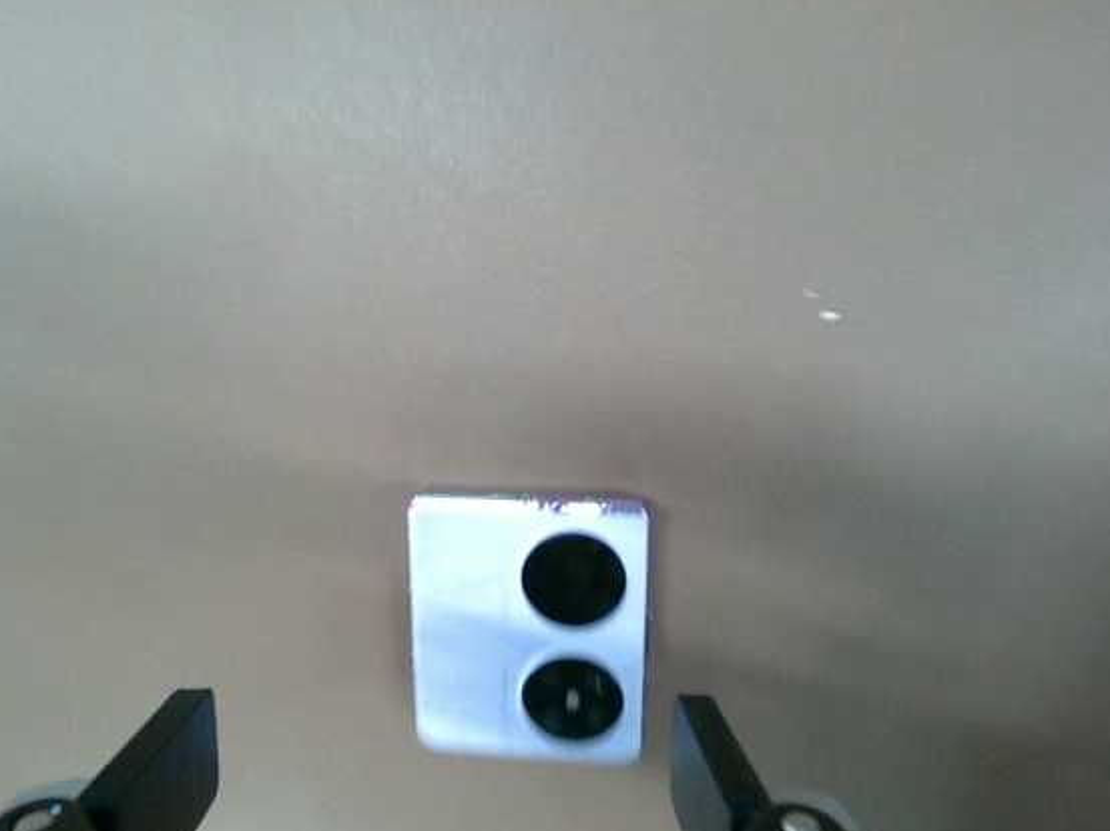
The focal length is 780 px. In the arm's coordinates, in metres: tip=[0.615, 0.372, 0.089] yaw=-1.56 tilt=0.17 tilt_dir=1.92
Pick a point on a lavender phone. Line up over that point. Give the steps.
Lavender phone: pixel (528, 629)
Spot straight below the gripper: (504, 581)
Offset right in the image ≈ 0.008 m
Offset up in the image ≈ -0.015 m
Image right, in the arm's axes = (cos(yaw), sin(yaw)) = (cos(-1.56), sin(-1.56)) = (0.011, -1.000)
Image up, in the arm's axes = (-sin(yaw), cos(yaw)) = (1.000, 0.011)
Move = offset right · image right + offset up · image up = 0.008 · (0.011, -1.000) + (-0.015) · (1.000, 0.011) = (-0.015, -0.008) m
New position = tip + move = (0.615, 0.372) + (-0.015, -0.008) = (0.600, 0.364) m
Length of the move = √((-0.015)² + (-0.008)²) = 0.017 m
Lined up before the move (within 0.02 m)? 0.017 < 0.02, so yes
